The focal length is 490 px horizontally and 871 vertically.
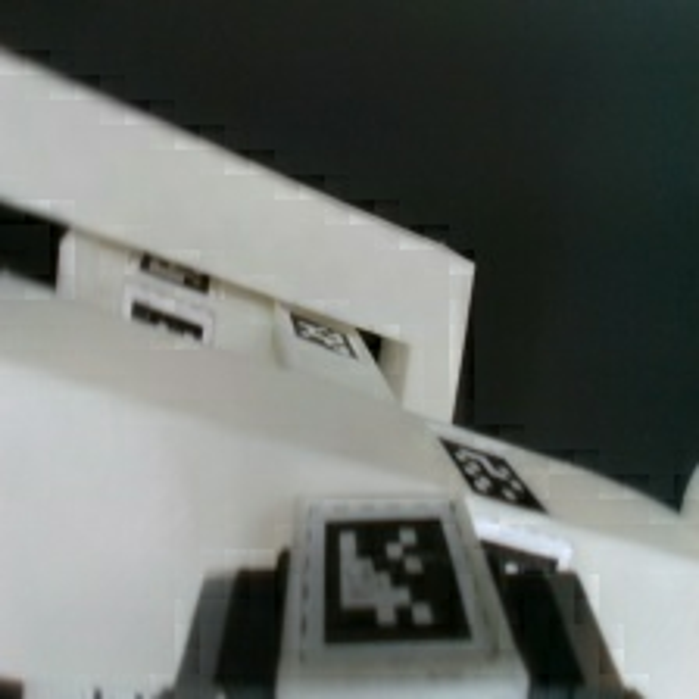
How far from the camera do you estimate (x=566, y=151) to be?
209 millimetres

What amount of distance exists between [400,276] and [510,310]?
0.226 feet

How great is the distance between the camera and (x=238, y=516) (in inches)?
3.50

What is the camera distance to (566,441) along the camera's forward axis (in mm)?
230

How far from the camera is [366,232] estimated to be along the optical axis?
0.163m

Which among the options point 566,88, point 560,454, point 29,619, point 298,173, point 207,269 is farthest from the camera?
point 560,454

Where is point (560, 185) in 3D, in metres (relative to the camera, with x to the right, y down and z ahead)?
(0.087, -0.038, 0.211)

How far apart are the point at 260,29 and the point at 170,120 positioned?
0.119 ft

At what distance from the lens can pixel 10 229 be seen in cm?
16.4

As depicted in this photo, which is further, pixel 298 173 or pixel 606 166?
pixel 606 166

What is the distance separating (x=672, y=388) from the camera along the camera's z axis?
241 mm

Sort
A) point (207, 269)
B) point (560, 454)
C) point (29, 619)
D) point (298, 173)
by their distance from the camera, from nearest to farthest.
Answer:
point (29, 619), point (207, 269), point (298, 173), point (560, 454)

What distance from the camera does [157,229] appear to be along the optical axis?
148 mm

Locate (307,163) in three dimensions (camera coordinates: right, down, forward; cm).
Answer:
(-1.8, -3.8, 18.4)

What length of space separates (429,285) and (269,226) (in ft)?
0.182

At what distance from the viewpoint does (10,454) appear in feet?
0.262

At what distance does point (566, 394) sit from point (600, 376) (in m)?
0.018

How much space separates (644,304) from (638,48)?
0.213 feet

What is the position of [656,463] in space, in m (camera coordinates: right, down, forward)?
(0.150, 0.033, 0.245)

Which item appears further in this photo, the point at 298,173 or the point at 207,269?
the point at 298,173

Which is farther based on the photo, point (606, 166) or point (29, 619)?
point (606, 166)

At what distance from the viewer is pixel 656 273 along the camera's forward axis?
22.9cm

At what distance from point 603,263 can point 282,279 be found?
149 millimetres
